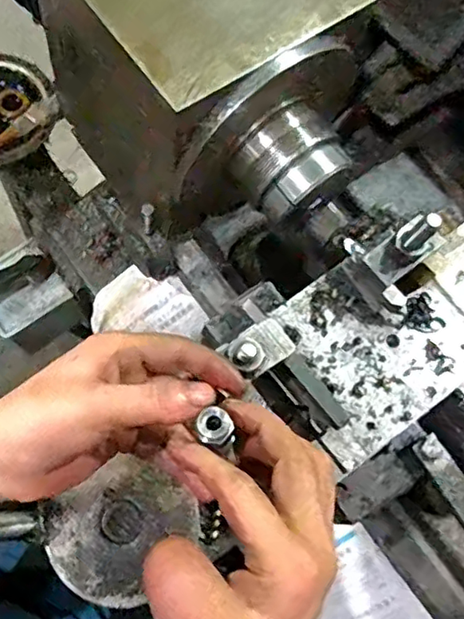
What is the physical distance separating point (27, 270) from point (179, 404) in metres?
0.406

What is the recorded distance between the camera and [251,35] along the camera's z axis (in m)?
0.354

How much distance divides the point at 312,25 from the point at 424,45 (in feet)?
0.773

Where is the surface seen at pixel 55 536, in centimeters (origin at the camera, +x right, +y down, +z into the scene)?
(-11.4, 14.7, 36.4)

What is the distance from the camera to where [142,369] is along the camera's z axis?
29.3 centimetres

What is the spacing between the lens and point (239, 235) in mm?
527

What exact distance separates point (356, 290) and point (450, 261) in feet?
0.381

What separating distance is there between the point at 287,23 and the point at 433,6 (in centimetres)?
24.3

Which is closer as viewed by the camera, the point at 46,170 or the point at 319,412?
the point at 319,412

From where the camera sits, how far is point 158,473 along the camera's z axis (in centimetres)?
38.2

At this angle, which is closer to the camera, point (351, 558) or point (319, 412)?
point (319, 412)

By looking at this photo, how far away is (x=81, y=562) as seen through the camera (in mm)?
361

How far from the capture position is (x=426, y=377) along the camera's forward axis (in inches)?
15.84

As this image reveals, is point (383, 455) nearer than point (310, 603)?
No

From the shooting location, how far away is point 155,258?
1.591ft

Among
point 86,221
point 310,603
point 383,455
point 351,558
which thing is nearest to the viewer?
point 310,603

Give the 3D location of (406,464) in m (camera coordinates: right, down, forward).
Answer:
(0.124, 0.112, 0.437)

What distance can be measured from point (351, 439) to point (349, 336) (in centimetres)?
6.9

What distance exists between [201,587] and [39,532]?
17.1 cm

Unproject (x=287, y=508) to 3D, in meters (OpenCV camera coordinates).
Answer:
(0.024, 0.088, 0.262)

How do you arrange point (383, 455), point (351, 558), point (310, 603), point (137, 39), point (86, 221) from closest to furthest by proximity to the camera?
1. point (310, 603)
2. point (137, 39)
3. point (383, 455)
4. point (351, 558)
5. point (86, 221)

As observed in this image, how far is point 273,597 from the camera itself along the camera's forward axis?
0.233m

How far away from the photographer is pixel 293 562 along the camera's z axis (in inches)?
9.32
